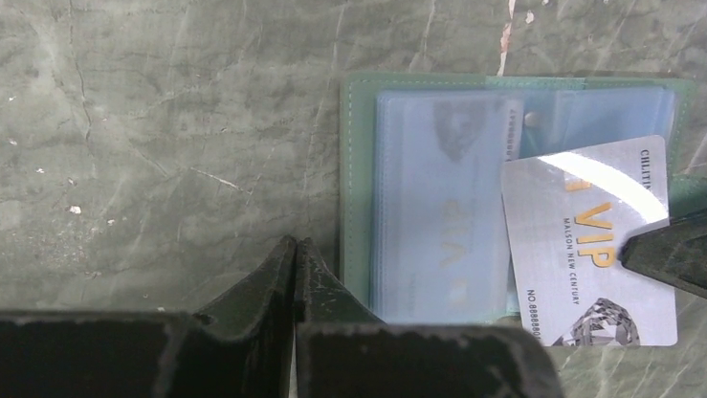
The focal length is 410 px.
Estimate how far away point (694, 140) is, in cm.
19.3
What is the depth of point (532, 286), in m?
0.17
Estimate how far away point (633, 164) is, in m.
0.16
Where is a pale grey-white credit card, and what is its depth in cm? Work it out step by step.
Location: (585, 194)
Endpoints: (582, 148), (595, 344)
Apparent size = sqrt((595 - 582)^2 + (344 - 148)^2) = 196 px
Actual size: about 8.2 cm
Distance = focal length * actual size / apparent size = 410 * 8.2 / 196 = 17.2 cm
